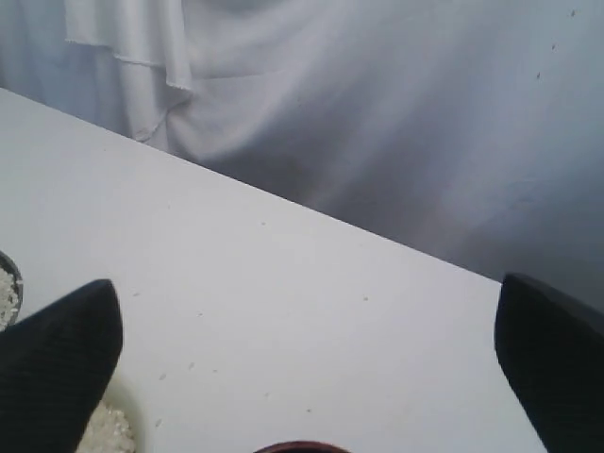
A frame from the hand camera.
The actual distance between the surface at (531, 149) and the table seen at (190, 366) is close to 456 mm.
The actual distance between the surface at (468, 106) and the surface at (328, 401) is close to 430 mm.
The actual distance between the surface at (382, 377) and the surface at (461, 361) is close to 63 mm.
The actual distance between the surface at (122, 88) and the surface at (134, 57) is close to 71 mm.
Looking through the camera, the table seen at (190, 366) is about 297 mm away.
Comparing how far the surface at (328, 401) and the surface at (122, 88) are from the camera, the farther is the surface at (122, 88).
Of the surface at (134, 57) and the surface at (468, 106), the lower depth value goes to the surface at (468, 106).
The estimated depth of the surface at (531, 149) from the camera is 550 mm.
